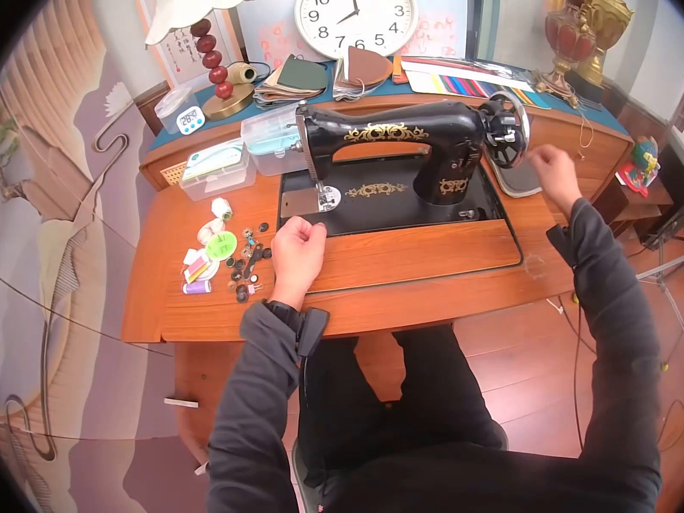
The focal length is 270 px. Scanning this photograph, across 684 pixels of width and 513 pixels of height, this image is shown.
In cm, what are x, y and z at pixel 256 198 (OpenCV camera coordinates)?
(-17.5, -11.8, 51.0)

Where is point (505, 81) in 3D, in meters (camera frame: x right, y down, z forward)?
(0.427, -0.477, 0.492)

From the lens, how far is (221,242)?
18.06 inches

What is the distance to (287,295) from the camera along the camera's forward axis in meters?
0.353

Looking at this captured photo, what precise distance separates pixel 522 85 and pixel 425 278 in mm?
635

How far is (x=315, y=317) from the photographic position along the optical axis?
348 mm

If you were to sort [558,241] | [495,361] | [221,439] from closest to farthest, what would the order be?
[221,439] < [558,241] < [495,361]

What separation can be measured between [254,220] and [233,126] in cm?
25.3

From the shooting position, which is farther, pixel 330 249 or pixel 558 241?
pixel 330 249

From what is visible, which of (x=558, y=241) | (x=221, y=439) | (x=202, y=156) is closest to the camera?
(x=221, y=439)

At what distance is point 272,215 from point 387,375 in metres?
0.812

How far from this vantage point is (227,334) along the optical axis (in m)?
0.386

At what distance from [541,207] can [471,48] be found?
0.555m

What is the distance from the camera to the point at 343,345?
57.7cm

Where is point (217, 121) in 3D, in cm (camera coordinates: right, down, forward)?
(-30.4, -32.4, 52.7)

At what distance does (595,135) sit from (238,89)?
3.944 ft

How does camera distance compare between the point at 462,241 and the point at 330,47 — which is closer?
the point at 462,241

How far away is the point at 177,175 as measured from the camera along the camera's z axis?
0.587 m

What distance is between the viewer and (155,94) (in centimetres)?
67.0

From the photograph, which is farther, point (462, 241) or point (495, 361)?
point (495, 361)

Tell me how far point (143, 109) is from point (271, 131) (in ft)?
2.588

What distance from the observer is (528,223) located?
0.410m

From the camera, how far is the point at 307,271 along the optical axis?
371 mm
